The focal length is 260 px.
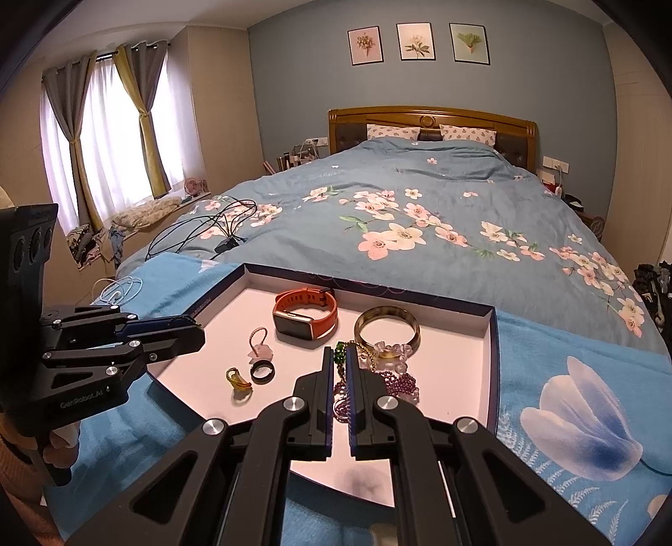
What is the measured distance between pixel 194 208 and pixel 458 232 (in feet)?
3.590

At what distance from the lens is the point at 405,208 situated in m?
0.704

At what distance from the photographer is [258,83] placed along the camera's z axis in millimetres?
2070

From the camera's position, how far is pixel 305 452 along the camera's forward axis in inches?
2.60

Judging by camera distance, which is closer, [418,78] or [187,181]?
[418,78]

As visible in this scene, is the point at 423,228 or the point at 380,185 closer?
the point at 423,228

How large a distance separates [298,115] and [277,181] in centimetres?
157.7

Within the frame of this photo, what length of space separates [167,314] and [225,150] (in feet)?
8.359

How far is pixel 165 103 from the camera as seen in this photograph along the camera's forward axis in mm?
1614

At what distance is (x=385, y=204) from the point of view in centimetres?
68.2

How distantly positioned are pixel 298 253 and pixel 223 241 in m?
0.320

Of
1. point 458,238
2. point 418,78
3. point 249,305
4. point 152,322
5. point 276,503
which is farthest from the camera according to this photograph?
point 418,78

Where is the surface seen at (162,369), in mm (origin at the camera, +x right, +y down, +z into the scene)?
(-184, 82, 217)

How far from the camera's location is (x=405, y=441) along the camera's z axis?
2.37 inches

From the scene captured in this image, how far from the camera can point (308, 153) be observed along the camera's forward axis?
2325 mm

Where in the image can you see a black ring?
(263, 371)

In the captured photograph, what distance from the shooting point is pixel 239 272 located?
1.032ft

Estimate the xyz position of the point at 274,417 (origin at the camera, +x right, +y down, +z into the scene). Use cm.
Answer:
(-1.9, 3.9, 7.1)
